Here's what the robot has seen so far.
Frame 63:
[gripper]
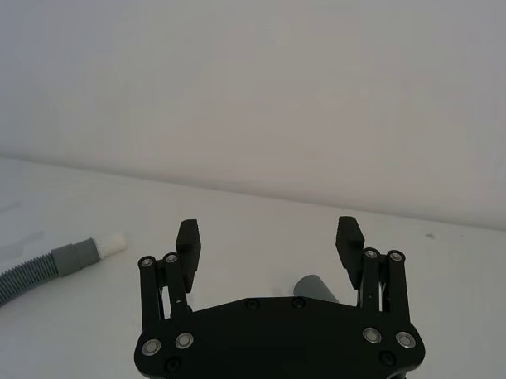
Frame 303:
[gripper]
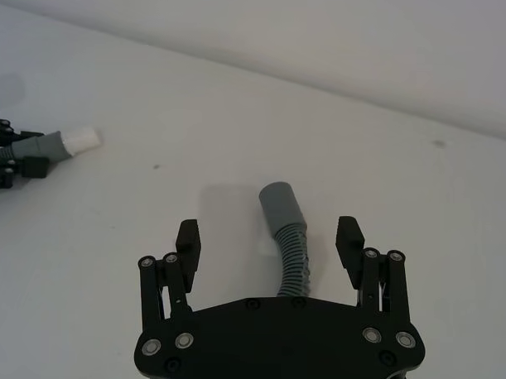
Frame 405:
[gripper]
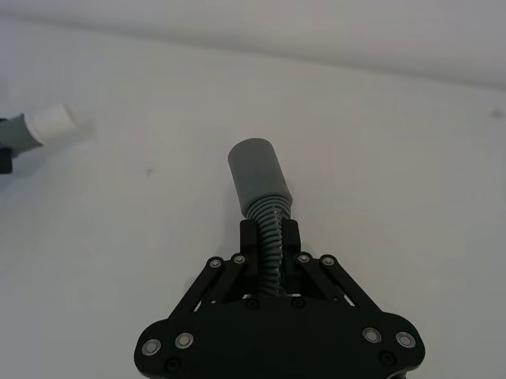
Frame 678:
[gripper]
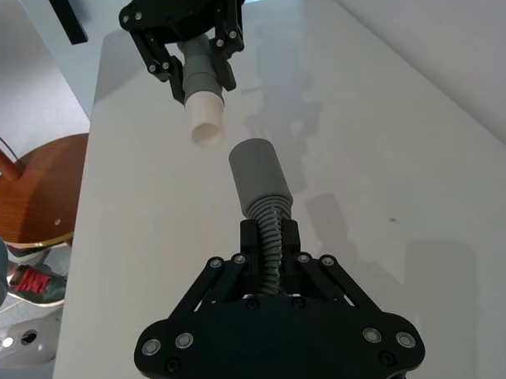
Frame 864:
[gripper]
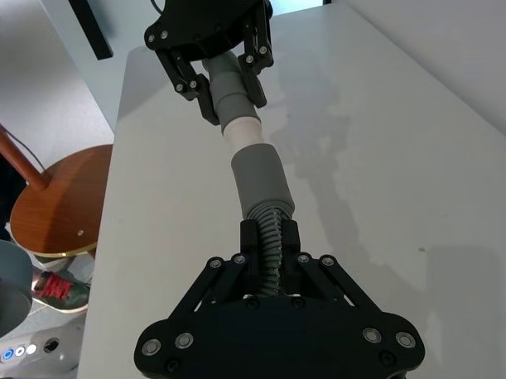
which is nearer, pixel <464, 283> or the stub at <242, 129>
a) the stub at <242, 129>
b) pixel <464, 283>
a
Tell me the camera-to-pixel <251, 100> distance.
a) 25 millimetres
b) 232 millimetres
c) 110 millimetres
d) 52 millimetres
b
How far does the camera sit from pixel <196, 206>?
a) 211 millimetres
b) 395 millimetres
b
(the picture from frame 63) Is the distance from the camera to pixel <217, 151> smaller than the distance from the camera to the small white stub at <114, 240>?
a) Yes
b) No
b
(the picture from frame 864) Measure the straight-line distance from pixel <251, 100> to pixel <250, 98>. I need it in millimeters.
2 millimetres
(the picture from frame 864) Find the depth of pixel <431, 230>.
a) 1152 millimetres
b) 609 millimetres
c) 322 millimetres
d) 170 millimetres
c
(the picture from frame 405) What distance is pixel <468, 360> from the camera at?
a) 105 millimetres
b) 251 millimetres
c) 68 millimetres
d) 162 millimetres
d
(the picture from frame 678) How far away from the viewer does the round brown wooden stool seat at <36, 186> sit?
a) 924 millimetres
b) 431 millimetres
a
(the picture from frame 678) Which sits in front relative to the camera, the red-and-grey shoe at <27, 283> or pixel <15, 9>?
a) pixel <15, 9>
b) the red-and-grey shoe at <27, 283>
b
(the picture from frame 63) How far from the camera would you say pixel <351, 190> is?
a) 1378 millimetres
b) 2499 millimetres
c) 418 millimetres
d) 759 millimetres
c
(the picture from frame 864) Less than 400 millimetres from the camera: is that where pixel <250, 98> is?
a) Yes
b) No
a
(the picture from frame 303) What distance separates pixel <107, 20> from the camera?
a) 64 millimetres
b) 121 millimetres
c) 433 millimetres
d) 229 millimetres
c
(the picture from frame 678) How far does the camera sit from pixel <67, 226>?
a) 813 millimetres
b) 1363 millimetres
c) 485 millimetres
a
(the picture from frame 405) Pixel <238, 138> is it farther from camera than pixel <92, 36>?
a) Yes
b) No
b
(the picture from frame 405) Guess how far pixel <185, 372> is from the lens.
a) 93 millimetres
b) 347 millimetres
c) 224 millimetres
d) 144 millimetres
a
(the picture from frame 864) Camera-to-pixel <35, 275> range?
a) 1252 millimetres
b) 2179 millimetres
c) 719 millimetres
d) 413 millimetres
a
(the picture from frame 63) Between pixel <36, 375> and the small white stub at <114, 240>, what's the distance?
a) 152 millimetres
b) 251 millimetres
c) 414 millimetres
a
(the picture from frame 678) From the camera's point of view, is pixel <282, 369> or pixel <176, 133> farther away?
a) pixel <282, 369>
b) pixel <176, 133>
b
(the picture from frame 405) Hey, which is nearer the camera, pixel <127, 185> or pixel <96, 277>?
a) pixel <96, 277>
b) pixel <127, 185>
a
